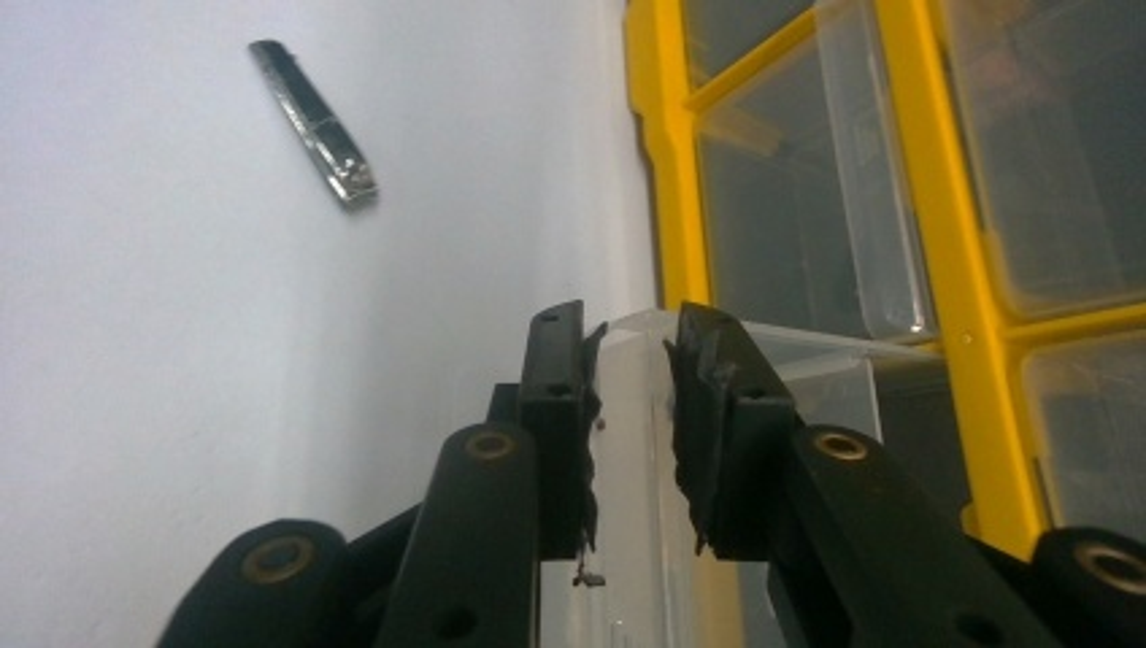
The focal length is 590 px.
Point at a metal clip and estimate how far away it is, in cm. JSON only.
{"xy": [331, 149], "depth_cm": 17.3}
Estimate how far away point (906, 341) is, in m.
0.16
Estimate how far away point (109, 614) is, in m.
0.13
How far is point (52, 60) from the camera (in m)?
0.15
